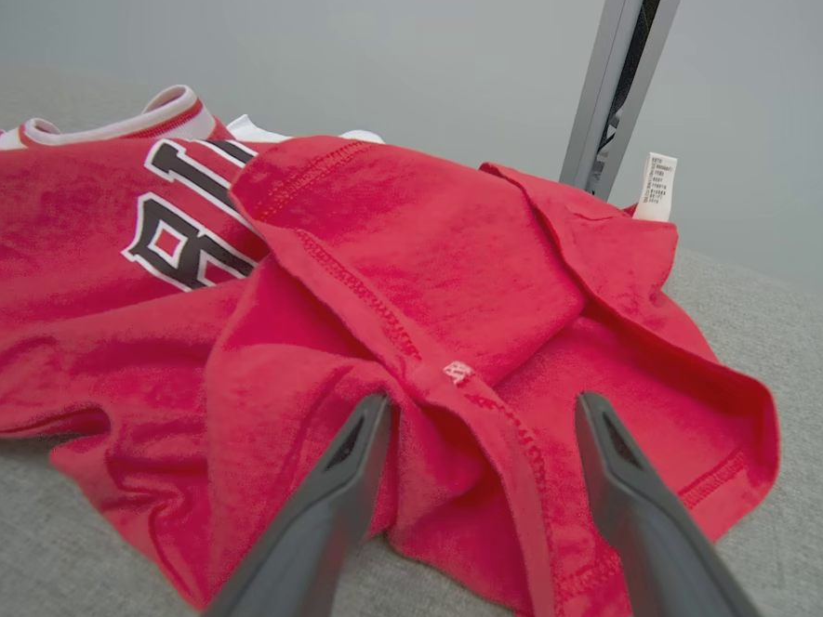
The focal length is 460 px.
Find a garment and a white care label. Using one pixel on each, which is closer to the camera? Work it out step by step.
Garment: at (171, 319), depth: about 13.1 cm
White care label: at (655, 203), depth: about 23.0 cm
Comparison: 13.1 < 23.0
Closer: garment
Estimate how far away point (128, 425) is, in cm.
11.3
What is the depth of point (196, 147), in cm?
15.8
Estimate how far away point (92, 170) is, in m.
0.153
